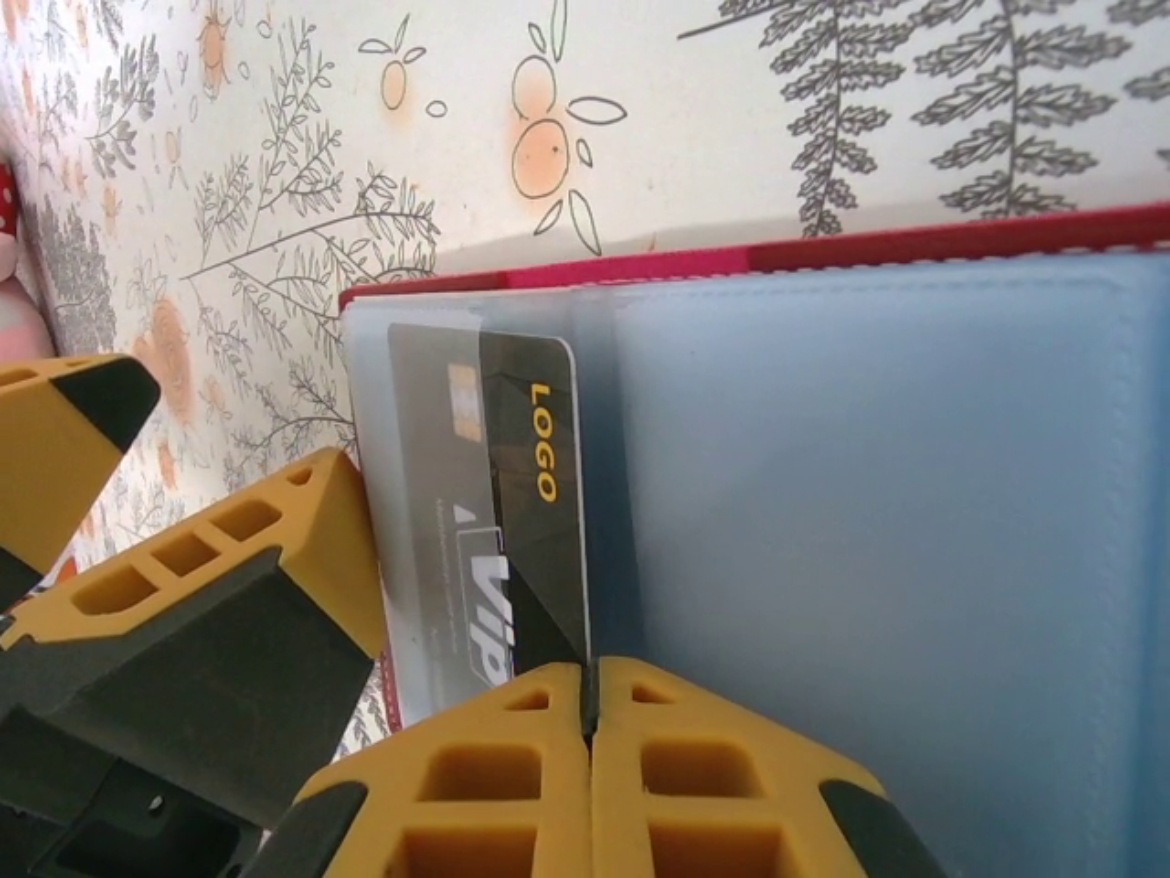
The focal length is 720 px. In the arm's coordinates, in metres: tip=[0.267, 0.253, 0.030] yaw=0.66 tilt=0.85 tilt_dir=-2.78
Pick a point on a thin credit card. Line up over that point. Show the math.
Thin credit card: at (485, 401)
Going straight down, the gripper lands at: (656, 664)
Offset right in the picture: about -0.029 m
Offset up in the picture: about 0.035 m
Picture right, in the arm's axes = (cos(yaw), sin(yaw)) = (cos(0.66), sin(0.66)) = (0.790, 0.613)
Picture up, in the arm's axes = (-sin(yaw), cos(yaw)) = (-0.613, 0.790)
Move = offset right * picture right + offset up * picture up = -0.029 * (0.790, 0.613) + 0.035 * (-0.613, 0.790) = (-0.044, 0.010) m
New position = tip + move = (0.267, 0.253) + (-0.044, 0.010) = (0.223, 0.263) m
Distance to move = sqrt((-0.044)^2 + 0.010^2) = 0.045 m
Lined up before moving (within 0.02 m)? 0.045 >= 0.02, so no
